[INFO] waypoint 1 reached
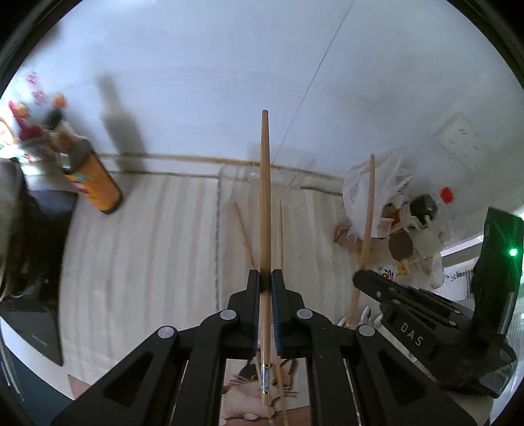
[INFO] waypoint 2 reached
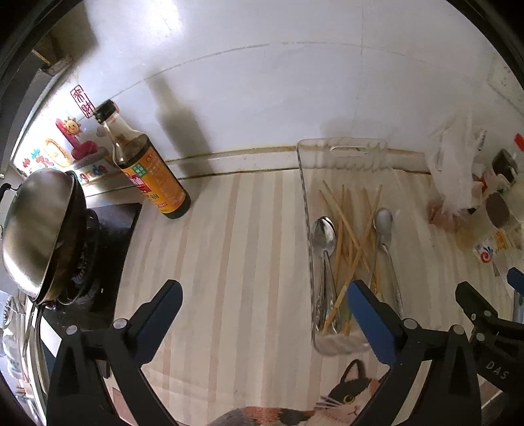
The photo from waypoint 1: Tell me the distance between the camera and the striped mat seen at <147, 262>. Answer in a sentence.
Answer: It's 12.2 inches away.
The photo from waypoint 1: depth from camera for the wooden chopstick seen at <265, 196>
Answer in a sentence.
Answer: The depth is 5.3 inches.
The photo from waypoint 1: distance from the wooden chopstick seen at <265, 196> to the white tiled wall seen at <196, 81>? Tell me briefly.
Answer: Close to 7.9 inches.
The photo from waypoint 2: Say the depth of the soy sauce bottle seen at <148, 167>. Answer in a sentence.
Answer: That's 9.7 inches.
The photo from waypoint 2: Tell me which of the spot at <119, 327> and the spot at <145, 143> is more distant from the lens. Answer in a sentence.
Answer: The farther one is the spot at <145, 143>.
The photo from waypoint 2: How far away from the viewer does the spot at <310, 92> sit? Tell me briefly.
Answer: Roughly 9.4 inches from the viewpoint.
